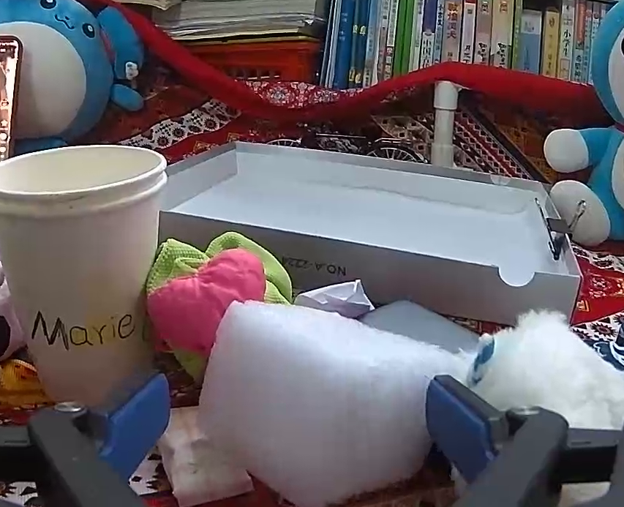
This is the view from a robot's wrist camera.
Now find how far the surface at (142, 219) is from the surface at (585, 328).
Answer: 24.6 centimeters
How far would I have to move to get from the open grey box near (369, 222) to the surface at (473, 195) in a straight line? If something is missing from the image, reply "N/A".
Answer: 12.1 centimeters
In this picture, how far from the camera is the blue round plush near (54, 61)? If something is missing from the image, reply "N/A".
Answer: 51.2 centimeters
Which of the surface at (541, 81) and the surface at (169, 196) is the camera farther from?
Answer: The surface at (541, 81)
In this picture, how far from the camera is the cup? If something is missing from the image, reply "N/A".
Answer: 17.8 centimeters
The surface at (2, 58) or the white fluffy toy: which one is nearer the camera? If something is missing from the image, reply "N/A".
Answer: The white fluffy toy
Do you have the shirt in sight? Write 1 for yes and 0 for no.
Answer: 0
